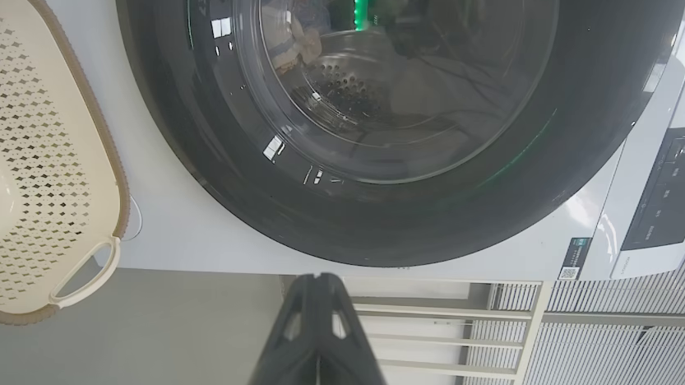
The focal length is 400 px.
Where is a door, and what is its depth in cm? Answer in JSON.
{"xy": [591, 133], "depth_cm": 34.9}
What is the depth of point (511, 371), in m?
1.881
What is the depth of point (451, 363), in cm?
191.1
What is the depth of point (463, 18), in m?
0.384
